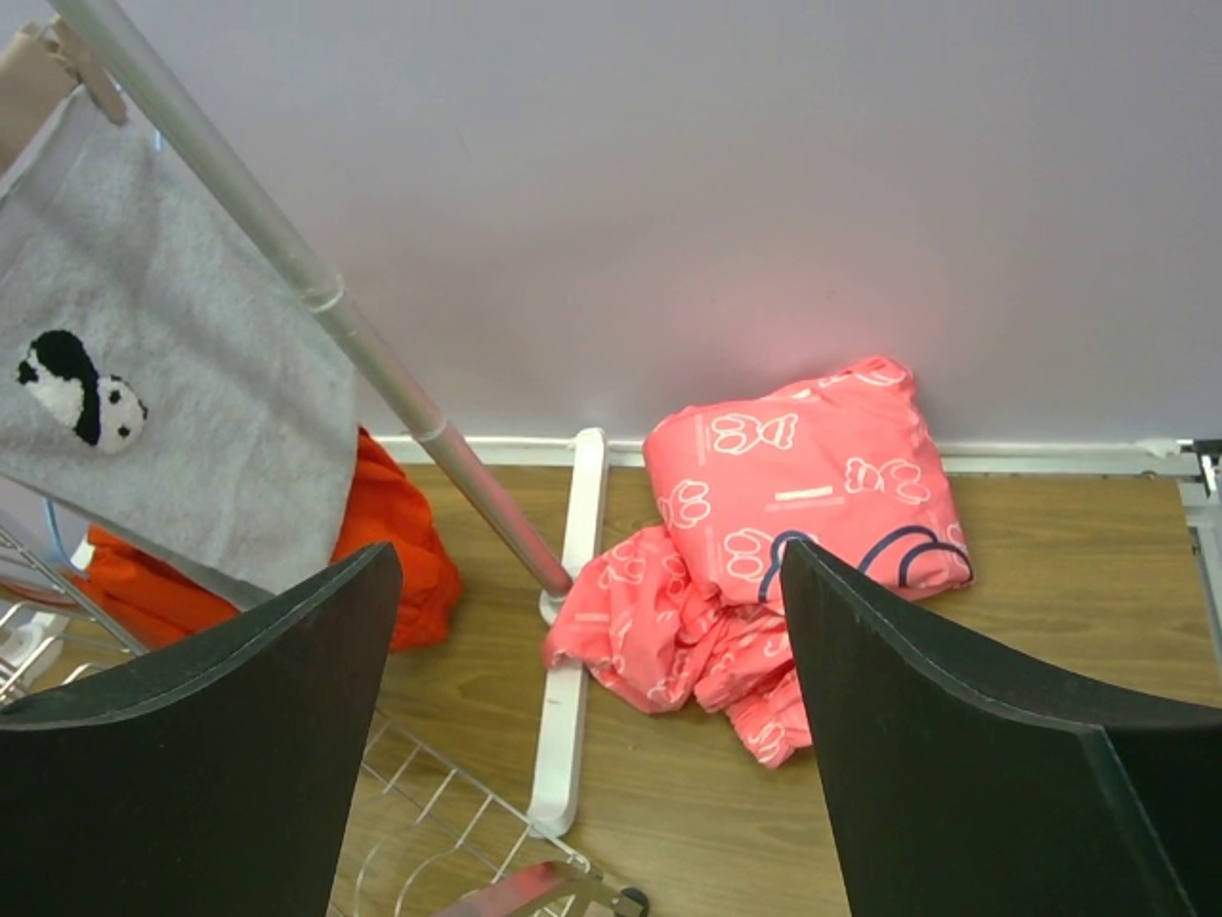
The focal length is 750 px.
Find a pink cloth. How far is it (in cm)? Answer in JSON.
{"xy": [829, 459], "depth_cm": 57.1}
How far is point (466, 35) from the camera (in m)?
0.470
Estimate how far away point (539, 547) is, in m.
0.572
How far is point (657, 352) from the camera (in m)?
0.658
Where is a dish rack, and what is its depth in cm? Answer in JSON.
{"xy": [434, 845], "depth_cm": 56.5}
